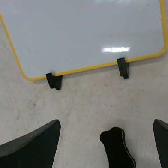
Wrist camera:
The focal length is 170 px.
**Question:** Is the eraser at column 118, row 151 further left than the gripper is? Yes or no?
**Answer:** No.

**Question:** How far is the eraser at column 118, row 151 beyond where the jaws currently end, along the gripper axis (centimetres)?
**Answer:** 2.7 cm.

